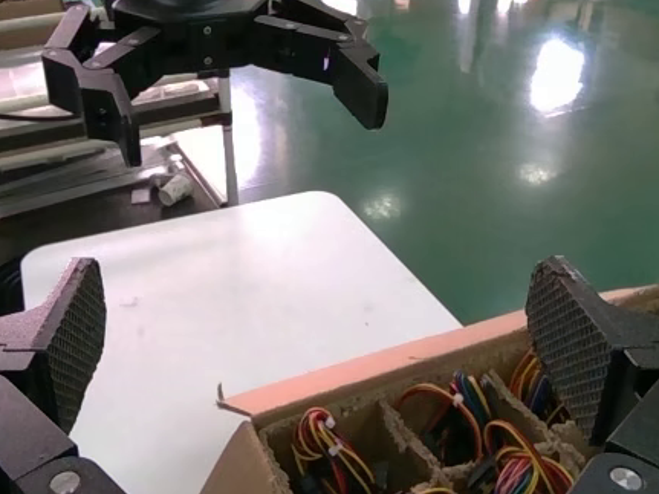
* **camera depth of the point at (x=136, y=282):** 101.6cm.
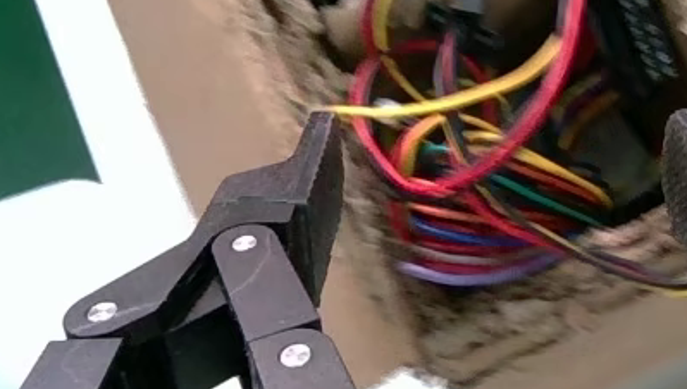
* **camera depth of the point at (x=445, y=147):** 17.9cm.
